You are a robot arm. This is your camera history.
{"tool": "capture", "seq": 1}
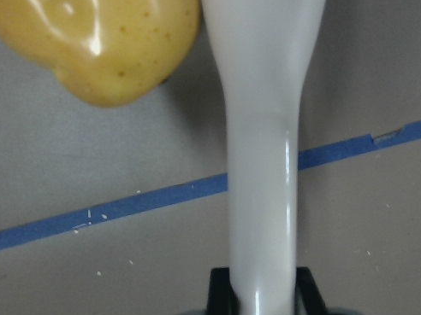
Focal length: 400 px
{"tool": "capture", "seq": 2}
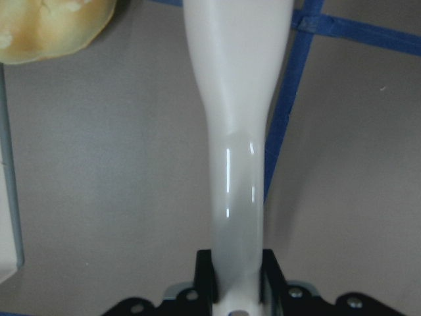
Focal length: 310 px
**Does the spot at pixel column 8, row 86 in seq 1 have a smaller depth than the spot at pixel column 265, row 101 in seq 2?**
no

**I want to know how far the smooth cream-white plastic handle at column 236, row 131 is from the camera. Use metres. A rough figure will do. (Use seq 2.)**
0.13 m

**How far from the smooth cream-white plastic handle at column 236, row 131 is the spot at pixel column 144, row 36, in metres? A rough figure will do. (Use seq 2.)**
0.08 m

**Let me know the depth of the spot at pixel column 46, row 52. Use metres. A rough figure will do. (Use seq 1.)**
0.11 m

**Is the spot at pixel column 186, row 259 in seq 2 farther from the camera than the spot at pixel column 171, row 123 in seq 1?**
yes

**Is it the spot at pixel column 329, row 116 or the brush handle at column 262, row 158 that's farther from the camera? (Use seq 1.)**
the spot at pixel column 329, row 116

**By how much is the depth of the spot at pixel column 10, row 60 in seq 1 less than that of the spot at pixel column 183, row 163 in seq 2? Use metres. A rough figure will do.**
0.03 m

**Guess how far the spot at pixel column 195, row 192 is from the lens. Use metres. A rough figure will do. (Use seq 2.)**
0.20 m

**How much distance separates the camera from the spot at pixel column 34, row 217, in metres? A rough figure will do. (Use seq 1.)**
0.19 m

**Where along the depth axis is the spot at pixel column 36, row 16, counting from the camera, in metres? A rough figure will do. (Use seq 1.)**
0.10 m

